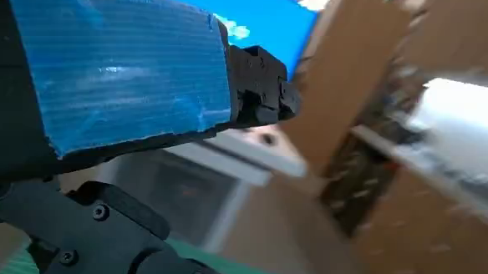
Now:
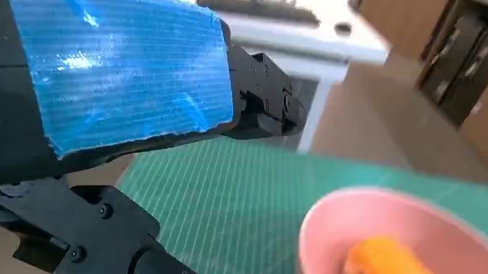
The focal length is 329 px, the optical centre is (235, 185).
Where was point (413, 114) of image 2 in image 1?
[314, 223]
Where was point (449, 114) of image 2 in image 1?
[343, 226]
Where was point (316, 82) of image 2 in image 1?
[236, 179]
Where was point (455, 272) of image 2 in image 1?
out of view
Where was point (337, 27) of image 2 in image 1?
[262, 136]
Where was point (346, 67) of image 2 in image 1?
[267, 174]
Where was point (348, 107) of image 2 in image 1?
[260, 206]
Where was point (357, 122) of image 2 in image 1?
[266, 222]
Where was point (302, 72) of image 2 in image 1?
[227, 170]
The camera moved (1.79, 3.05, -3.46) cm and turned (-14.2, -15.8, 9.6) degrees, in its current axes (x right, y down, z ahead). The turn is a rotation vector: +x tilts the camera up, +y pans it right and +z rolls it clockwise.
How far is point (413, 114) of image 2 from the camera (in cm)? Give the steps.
In image 1: (314, 223)
Lens distortion: small
With the camera's turn undone = (314, 223) rotated by (14.2, 15.8, -9.6) degrees = (420, 117)
Shift in x = 420 - 413 = 7 px, too small to triangulate
Estimated depth ~ 240.6 cm
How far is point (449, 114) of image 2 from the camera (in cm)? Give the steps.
In image 1: (343, 226)
Lens distortion: small
With the camera's turn undone = (343, 226) rotated by (14.2, 15.8, -9.6) degrees = (457, 114)
Shift in x = 457 - 449 = 8 px, too small to triangulate
Estimated depth ~ 238.7 cm
